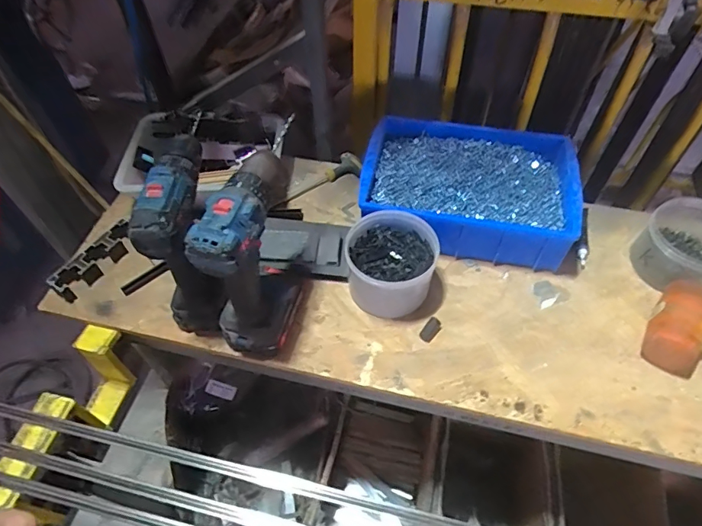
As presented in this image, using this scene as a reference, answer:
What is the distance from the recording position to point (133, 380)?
27.19 inches

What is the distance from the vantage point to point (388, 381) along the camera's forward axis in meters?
0.567

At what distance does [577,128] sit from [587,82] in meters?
0.103

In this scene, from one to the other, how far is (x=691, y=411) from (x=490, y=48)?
61.3 cm

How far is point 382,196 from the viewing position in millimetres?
656

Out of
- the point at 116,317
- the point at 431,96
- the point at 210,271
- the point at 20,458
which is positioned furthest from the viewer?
the point at 431,96

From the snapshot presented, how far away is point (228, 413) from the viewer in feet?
3.572

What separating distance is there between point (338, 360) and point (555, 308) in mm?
297

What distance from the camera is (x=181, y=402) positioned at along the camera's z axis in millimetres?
1071

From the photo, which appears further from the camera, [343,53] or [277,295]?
[343,53]

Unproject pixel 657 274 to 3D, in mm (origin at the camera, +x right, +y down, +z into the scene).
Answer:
(408, 15, 625)

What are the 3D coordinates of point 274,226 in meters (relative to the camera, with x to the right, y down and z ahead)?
(-0.114, -0.055, 0.701)

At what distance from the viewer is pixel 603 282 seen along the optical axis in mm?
649

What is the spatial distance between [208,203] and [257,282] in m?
0.156

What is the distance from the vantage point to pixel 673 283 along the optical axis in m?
0.591

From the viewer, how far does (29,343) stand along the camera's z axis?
5.398ft

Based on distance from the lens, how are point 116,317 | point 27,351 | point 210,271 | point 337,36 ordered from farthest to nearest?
1. point 27,351
2. point 337,36
3. point 116,317
4. point 210,271

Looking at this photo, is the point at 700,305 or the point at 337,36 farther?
the point at 337,36

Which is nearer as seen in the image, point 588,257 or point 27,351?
point 588,257

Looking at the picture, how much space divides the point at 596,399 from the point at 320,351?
33.4 cm

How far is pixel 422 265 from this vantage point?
57.6cm

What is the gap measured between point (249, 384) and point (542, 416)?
71.5 cm

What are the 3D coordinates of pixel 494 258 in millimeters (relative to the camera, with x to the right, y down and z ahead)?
(201, -6, 655)
